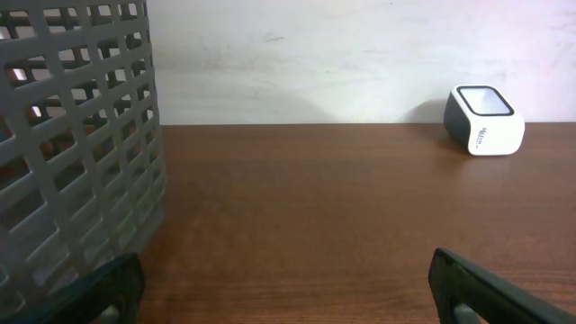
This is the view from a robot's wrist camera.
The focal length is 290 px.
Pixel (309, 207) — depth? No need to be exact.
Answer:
About 38 cm
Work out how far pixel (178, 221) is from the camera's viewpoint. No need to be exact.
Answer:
About 36 cm
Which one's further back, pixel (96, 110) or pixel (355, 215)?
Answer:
Pixel (355, 215)
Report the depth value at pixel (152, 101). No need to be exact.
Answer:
About 30 cm
